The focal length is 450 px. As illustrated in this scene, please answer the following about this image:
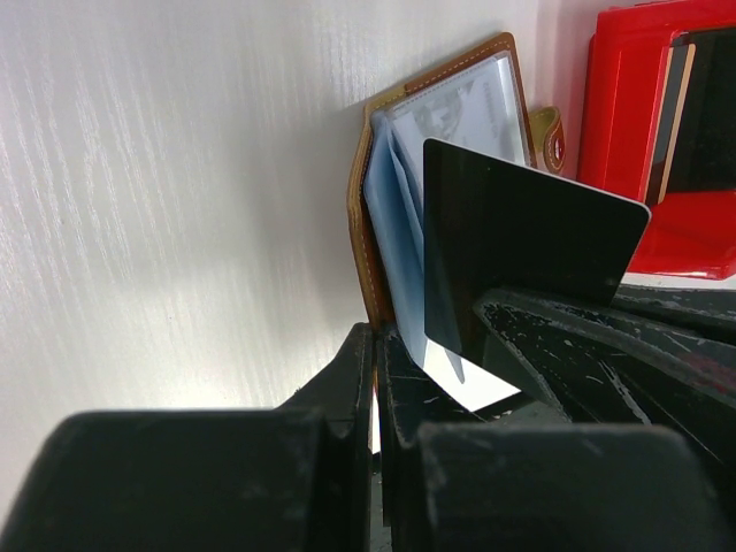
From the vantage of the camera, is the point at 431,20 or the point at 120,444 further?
the point at 431,20

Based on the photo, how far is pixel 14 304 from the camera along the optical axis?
14.6 centimetres

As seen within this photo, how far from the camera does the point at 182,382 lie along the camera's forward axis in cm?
18.4

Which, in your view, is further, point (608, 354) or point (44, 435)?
point (44, 435)

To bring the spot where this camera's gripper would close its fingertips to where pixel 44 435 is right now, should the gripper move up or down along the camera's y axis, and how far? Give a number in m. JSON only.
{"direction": "down", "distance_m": 0.040}

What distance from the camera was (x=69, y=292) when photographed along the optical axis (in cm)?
15.2

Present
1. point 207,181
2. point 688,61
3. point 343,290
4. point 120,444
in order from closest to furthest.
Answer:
point 120,444
point 207,181
point 343,290
point 688,61

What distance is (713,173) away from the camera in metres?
0.269

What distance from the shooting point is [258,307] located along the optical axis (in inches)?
7.43

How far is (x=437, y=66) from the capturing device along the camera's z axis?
18.7 cm

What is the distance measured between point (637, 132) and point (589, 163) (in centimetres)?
2.5

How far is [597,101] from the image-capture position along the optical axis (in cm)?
20.8

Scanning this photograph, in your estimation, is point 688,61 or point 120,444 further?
point 688,61

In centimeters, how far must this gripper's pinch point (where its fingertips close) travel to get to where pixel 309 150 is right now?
7.7

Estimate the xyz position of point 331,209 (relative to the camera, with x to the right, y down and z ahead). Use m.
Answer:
(-0.018, -0.028, 0.188)

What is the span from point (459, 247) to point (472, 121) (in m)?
0.084

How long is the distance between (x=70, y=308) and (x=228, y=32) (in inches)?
4.25

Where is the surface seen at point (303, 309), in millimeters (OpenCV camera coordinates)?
(-31, 15, 200)

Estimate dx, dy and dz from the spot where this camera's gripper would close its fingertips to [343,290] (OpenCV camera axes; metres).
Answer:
(-0.015, -0.013, 0.057)

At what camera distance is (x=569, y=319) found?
11.0 centimetres

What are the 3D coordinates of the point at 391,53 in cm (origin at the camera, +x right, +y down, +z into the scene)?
(0.7, -8.8, 17.6)

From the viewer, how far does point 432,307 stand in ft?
0.510

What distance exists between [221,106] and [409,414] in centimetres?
12.8

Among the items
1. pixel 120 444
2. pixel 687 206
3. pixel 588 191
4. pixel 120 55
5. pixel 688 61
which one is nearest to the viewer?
pixel 120 444

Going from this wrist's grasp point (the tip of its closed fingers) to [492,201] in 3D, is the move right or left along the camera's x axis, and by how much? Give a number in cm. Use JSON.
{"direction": "right", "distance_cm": 3.1}

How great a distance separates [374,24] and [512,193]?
0.098 meters

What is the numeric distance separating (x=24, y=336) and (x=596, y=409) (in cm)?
18.0
